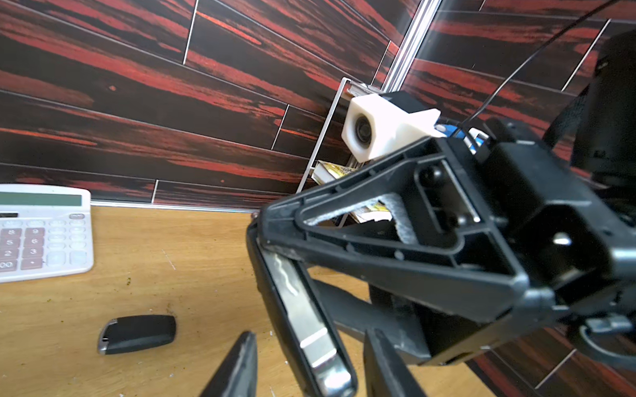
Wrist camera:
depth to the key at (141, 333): 304 mm
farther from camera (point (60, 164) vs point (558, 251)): Point (60, 164)
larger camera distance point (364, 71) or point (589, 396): Point (364, 71)
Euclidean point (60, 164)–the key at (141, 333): 339 mm
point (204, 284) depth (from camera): 421 mm
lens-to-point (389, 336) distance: 117 mm
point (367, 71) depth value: 708 mm
